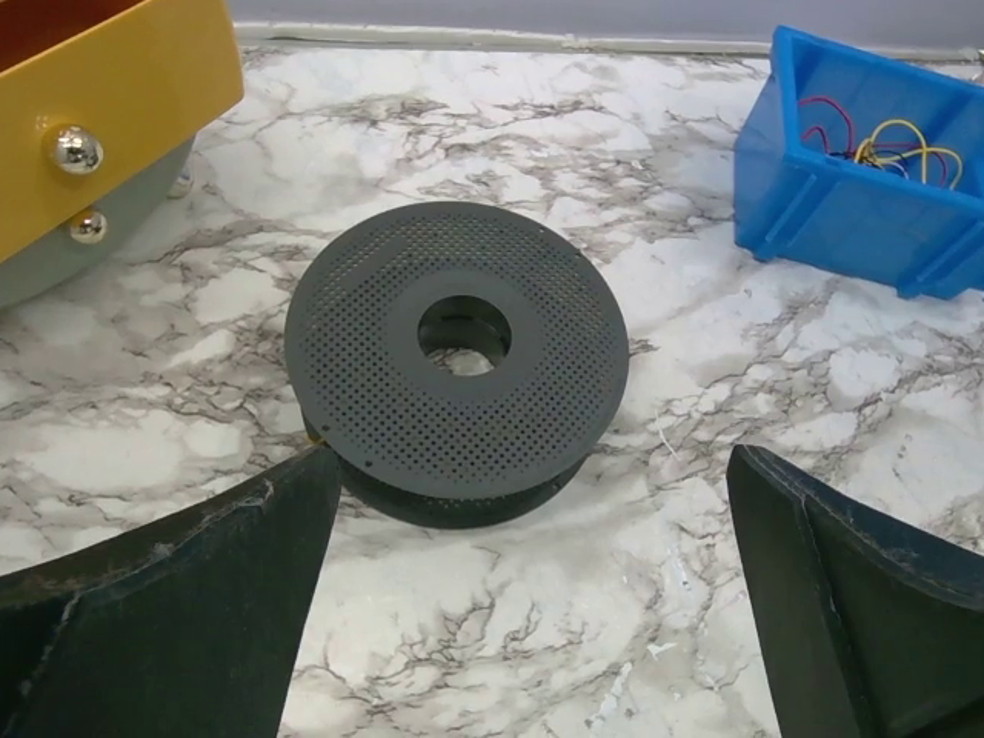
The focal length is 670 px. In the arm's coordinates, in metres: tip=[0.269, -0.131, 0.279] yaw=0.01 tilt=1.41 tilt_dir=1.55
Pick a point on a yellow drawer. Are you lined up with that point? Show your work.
Yellow drawer: pixel (49, 129)
Where the gripper would land if lowered vertically: (452, 644)
Error right in the picture ≈ -0.209 m
Error up in the picture ≈ 0.190 m
Picture right, in the arm's axes = (cos(yaw), sin(yaw)) = (cos(0.01), sin(0.01)) = (1.000, 0.010)
Picture up, in the arm's axes = (-sin(yaw), cos(yaw)) = (-0.010, 1.000)
Move = error right × picture right + error up × picture up = -0.209 × (1.000, 0.010) + 0.190 × (-0.010, 1.000) = (-0.211, 0.188) m
Target = tip + move = (0.269, -0.131) + (-0.211, 0.188) = (0.058, 0.057) m
Length of the move = √((-0.211)² + 0.188²) = 0.283 m
Lined up (within 0.02 m)? 0.283 ≥ 0.02, so no
